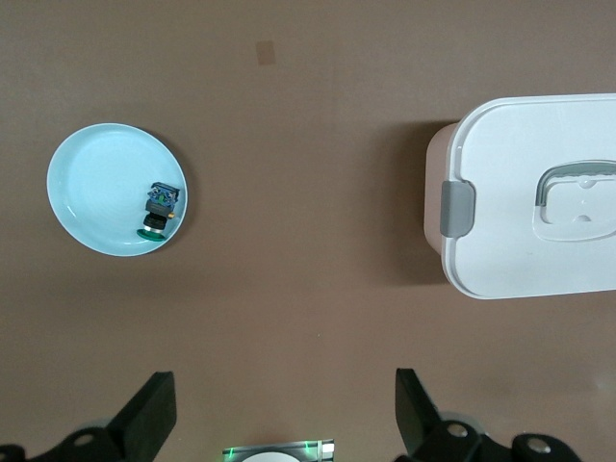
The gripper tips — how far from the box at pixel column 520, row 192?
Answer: My estimate: 37.5 cm.
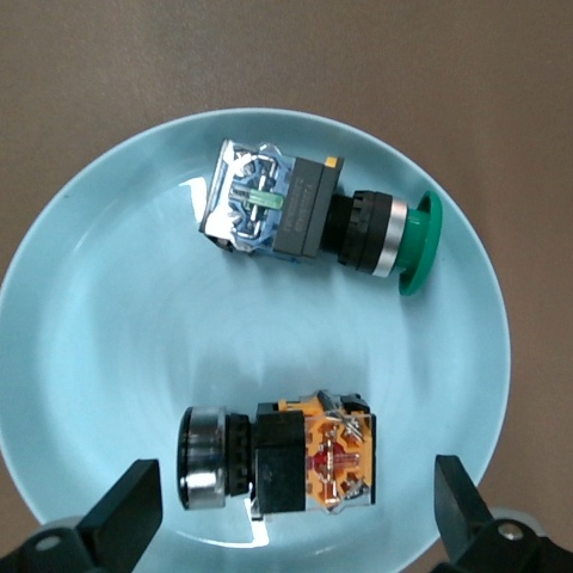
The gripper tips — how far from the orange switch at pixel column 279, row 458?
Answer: My estimate: 1.3 cm.
